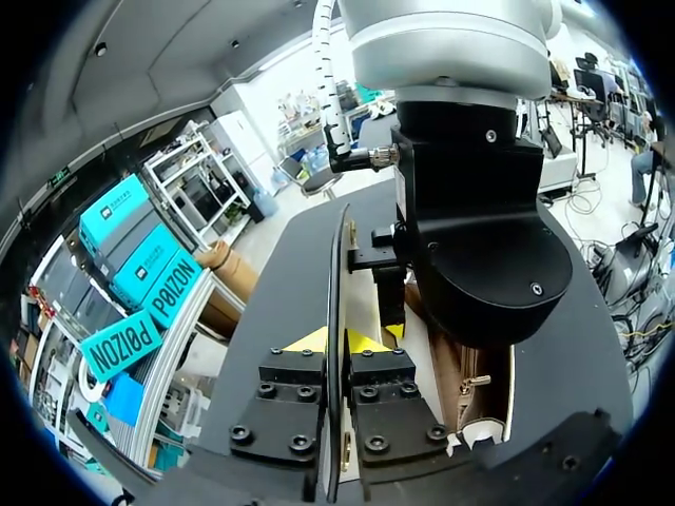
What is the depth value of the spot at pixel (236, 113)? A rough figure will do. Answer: The depth is 3.69 m.
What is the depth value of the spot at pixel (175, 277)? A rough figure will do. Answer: The depth is 0.76 m.
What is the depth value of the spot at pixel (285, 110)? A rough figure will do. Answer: The depth is 4.39 m.
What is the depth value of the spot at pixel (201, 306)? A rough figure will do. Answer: The depth is 0.80 m.
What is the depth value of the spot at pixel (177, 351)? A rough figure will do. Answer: The depth is 0.62 m.
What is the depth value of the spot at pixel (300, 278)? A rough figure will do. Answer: The depth is 0.49 m.
